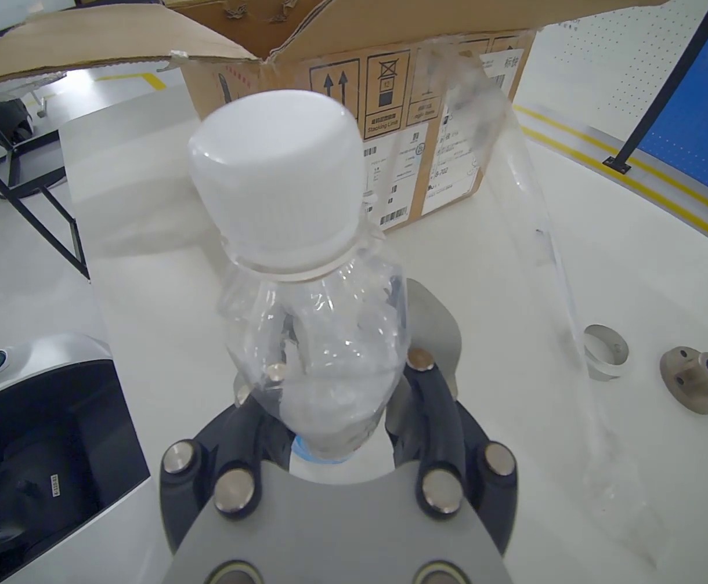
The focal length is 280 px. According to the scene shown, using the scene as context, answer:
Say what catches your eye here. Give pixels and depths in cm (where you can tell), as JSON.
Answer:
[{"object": "white ring", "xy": [607, 359]}, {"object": "flange", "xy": [695, 379]}, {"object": "box", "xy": [394, 97], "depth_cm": 17.3}, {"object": "bottle", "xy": [314, 306], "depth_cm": 7.4}]

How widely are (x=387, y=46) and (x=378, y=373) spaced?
0.172 metres

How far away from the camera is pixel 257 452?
65 millimetres

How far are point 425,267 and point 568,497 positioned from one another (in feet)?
0.637

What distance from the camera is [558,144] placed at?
5.181 ft

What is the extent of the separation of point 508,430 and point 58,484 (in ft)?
2.282

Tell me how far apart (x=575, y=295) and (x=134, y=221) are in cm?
46.6

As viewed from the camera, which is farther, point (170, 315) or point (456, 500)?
point (170, 315)

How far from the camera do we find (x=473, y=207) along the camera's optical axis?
0.325 metres

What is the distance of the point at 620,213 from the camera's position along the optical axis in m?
0.324

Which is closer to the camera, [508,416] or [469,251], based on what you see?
[508,416]

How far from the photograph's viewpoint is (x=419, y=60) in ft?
0.529

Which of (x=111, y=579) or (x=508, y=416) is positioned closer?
(x=508, y=416)

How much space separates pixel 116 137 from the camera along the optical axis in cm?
41.0

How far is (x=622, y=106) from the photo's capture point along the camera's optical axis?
126.9cm

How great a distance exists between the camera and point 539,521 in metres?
0.159

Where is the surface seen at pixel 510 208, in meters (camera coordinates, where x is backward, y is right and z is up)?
(-0.319, 0.181, 0.094)

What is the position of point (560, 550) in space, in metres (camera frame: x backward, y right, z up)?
(-0.151, 0.120, -0.150)
